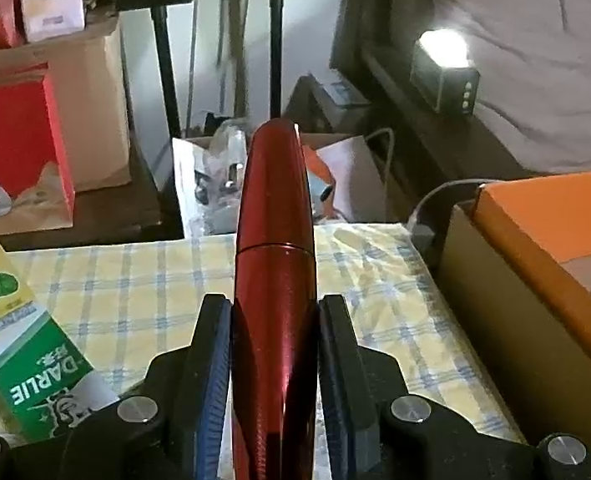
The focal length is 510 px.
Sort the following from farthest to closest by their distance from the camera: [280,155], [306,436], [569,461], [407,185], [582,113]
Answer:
[582,113] → [407,185] → [280,155] → [306,436] → [569,461]

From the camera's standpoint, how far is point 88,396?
0.255m

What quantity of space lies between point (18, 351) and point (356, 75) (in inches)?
39.48

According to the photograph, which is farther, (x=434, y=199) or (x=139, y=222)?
(x=139, y=222)

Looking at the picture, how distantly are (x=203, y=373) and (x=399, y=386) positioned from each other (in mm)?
35

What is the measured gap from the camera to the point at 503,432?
294mm

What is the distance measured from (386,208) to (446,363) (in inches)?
19.93

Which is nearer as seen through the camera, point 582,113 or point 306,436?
point 306,436

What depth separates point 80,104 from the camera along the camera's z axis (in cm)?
71.2

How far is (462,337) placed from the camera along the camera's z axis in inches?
14.15

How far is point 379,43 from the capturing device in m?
1.053

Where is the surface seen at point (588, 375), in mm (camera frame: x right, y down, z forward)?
(174, 85, 264)

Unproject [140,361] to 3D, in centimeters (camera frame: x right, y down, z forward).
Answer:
(-10.3, 8.4, 33.1)

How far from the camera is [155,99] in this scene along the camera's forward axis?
3.481 ft

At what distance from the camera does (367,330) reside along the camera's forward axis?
1.193 feet

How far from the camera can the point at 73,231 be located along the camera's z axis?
0.726 meters

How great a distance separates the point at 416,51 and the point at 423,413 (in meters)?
0.782

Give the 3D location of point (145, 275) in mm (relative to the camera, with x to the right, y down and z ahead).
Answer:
(-119, 30, 401)

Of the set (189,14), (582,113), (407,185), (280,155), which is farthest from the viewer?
(189,14)

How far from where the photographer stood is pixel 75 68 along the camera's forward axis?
67.5 cm

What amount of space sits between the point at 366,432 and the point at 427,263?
1.206 ft

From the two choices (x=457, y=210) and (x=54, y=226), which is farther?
(x=54, y=226)

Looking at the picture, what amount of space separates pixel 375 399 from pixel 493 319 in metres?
0.300
